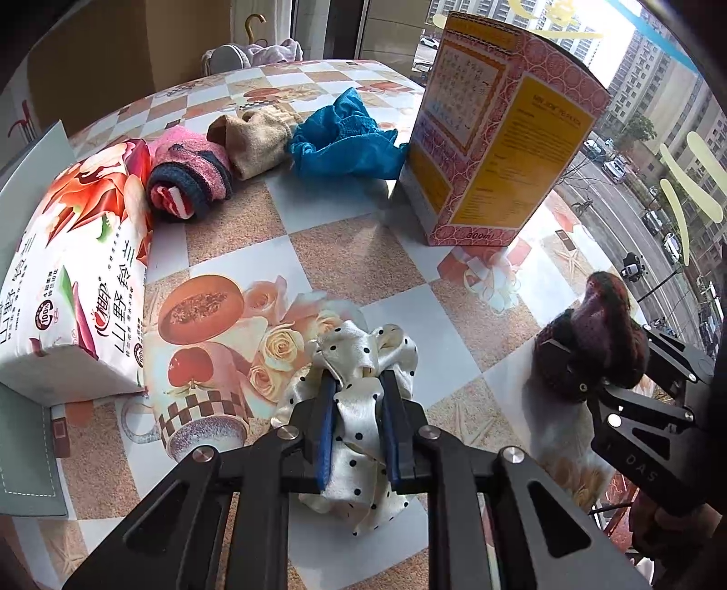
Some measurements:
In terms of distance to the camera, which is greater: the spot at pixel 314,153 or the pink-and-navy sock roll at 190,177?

The spot at pixel 314,153

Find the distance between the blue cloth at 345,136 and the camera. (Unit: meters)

0.171 meters

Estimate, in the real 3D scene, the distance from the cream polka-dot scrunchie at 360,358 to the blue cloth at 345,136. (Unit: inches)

6.1 inches

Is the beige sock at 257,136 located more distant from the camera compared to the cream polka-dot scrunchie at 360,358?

Yes

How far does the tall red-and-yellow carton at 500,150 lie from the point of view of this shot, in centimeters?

11.2 centimeters

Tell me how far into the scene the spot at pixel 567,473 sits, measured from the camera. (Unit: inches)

4.4 inches

